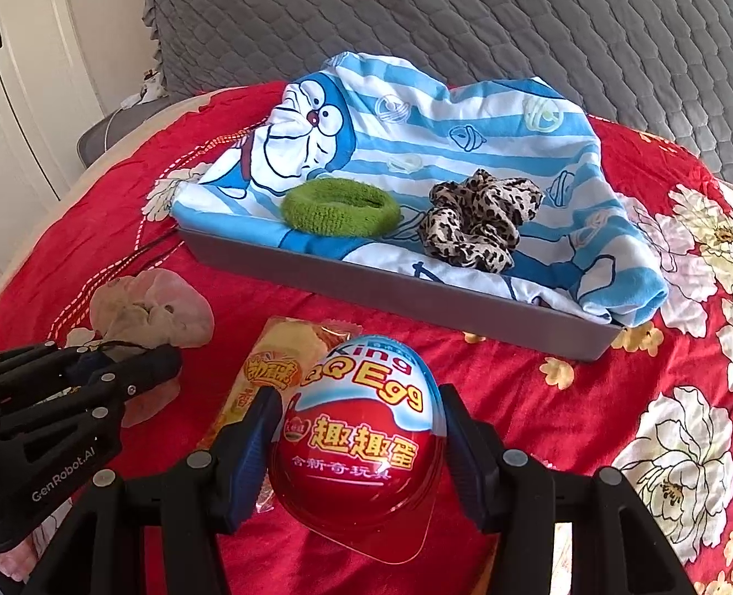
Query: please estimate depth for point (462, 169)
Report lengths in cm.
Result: Roughly 27.9 cm from the viewpoint.
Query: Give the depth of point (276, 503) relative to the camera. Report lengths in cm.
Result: 13.1 cm from the camera.
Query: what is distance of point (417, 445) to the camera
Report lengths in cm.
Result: Depth: 8.1 cm.
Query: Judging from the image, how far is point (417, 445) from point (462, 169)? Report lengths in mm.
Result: They're about 260 mm apart.
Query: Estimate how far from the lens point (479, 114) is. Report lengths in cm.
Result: About 26.1 cm from the camera.
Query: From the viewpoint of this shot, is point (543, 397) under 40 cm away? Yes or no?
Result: Yes.
